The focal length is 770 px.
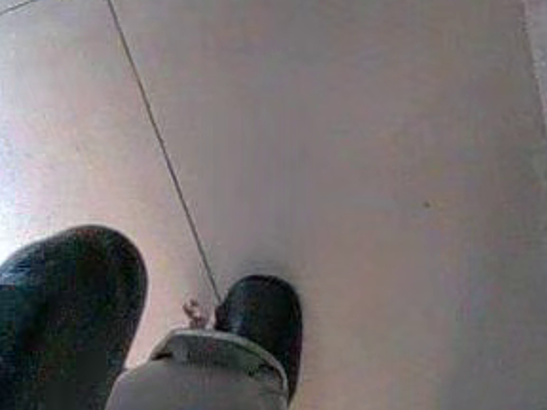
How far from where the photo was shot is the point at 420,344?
0.64 metres

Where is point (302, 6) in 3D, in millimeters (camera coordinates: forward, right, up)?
(639, 25, 167)

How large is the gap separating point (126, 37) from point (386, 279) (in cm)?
30.0

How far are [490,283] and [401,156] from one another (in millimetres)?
130

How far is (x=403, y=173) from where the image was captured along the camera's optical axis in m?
0.64

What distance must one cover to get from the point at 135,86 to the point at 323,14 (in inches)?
6.67

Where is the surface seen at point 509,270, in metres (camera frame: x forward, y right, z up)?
(0.629, 0.198, -0.055)

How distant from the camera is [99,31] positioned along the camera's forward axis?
0.65m

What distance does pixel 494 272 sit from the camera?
631mm

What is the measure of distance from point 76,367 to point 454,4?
1.987ft

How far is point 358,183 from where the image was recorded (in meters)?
0.64

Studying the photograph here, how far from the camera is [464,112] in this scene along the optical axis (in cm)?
63.0

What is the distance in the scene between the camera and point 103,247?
3.90 inches

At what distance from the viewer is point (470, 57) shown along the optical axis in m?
0.63

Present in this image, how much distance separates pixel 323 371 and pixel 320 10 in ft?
1.00

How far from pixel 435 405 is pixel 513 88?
27.4 centimetres

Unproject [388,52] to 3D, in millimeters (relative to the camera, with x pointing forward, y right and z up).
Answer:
(635, 97, 128)

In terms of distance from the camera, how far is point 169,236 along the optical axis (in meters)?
0.65
